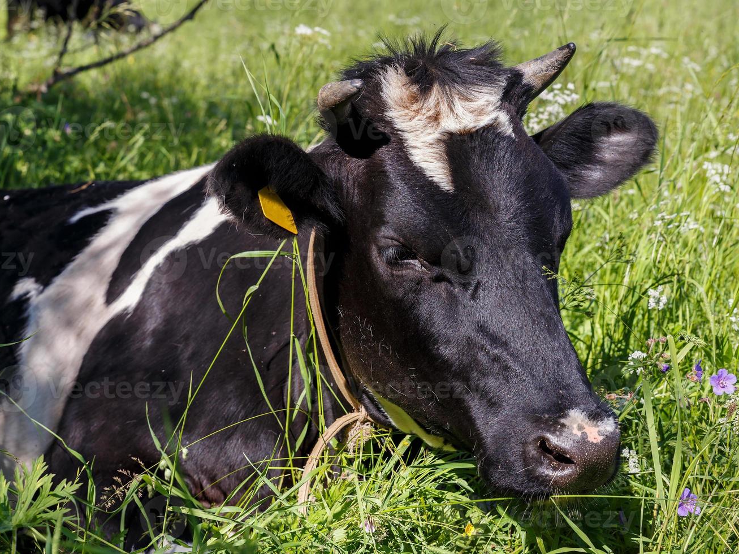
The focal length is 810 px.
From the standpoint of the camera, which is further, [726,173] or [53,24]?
[53,24]

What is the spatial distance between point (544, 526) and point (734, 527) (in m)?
0.62

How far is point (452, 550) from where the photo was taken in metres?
2.72

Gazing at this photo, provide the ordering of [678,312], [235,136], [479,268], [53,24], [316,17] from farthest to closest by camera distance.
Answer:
[316,17]
[53,24]
[235,136]
[678,312]
[479,268]

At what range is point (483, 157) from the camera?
2627 mm

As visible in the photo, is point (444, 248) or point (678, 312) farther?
point (678, 312)

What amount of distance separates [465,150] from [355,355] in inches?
32.3

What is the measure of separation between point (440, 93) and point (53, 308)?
2.07m

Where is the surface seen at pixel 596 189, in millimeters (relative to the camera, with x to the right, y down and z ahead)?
(936, -360, 3364)

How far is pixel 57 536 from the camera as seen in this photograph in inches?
85.2

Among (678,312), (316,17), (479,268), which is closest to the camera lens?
(479,268)

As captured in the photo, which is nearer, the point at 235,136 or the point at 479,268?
the point at 479,268

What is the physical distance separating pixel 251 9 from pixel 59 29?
5.02 metres

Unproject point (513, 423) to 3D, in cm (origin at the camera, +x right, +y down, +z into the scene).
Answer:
(43, 43, 242)

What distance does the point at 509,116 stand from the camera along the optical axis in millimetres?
2831

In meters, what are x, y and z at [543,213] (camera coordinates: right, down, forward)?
(0.56, -0.20, 2.63)

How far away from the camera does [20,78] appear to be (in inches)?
305

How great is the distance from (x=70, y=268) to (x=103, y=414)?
0.88m

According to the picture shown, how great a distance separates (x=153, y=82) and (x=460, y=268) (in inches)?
234

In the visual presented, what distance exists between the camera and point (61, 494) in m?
2.34

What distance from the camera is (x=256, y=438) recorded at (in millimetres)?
3080

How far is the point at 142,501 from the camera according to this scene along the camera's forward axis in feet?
10.2

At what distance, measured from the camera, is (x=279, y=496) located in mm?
2647
